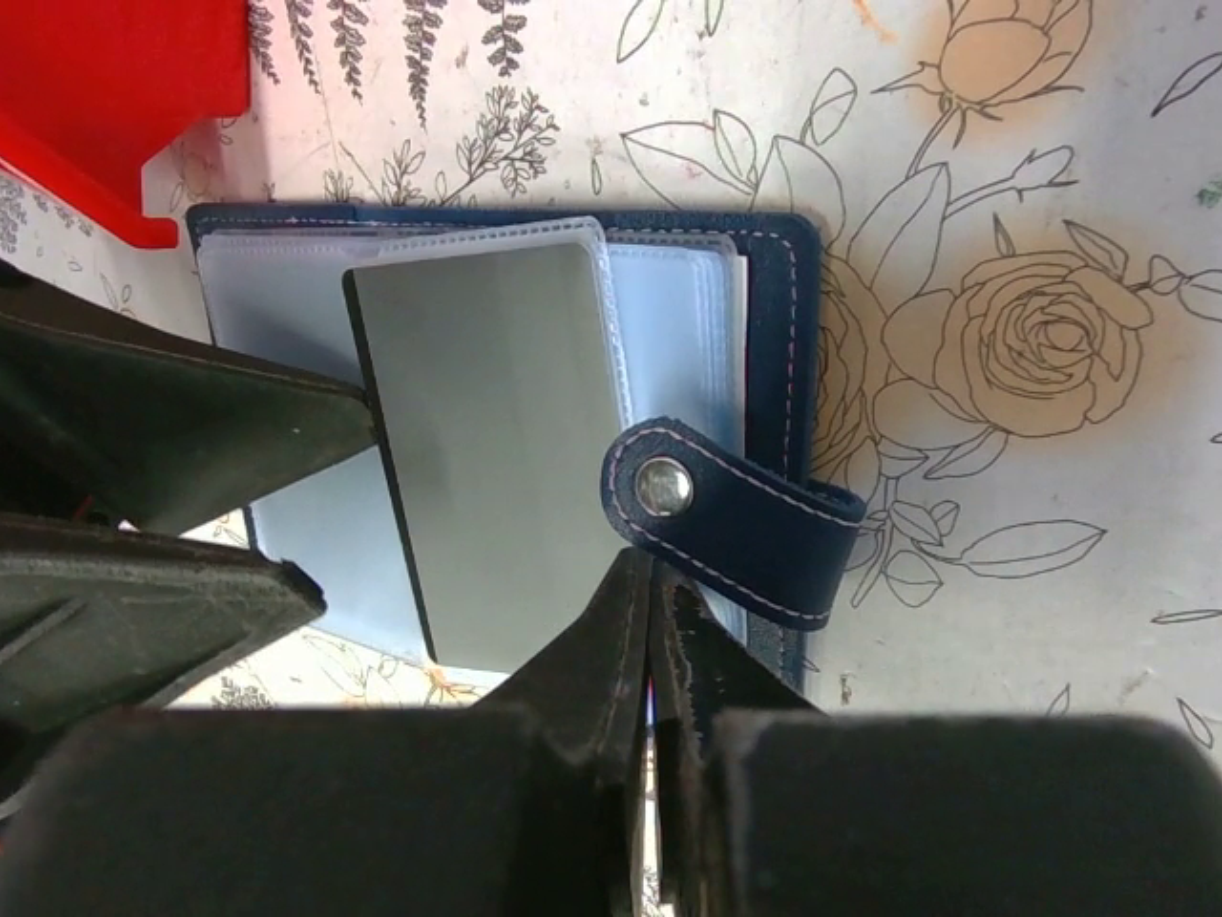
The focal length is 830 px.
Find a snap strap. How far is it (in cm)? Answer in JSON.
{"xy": [737, 520], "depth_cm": 12.4}
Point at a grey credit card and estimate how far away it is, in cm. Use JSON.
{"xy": [499, 440], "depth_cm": 15.5}
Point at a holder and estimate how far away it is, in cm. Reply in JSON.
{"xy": [680, 316], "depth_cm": 13.1}
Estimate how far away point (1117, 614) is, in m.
0.119
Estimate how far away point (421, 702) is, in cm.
21.6
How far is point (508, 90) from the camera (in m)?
0.145
